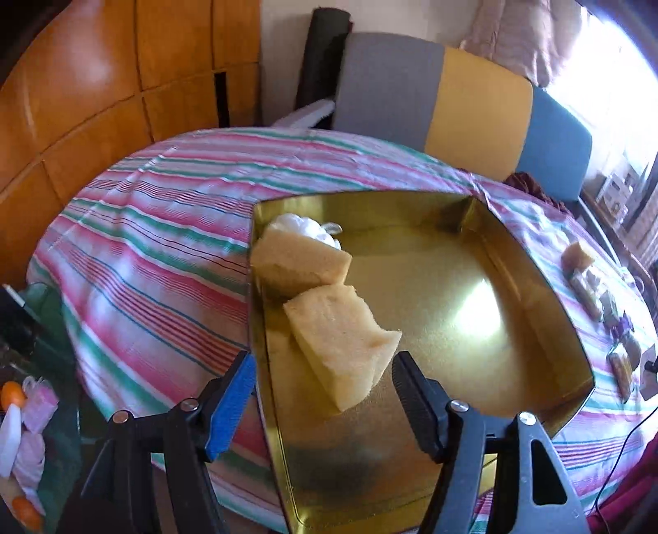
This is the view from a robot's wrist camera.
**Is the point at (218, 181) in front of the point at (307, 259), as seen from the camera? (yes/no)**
no

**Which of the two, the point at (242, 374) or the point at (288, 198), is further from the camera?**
point at (288, 198)

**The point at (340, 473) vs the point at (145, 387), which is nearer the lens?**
point at (340, 473)

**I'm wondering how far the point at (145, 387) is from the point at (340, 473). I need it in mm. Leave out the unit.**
170

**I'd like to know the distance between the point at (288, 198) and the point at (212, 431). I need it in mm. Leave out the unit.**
218

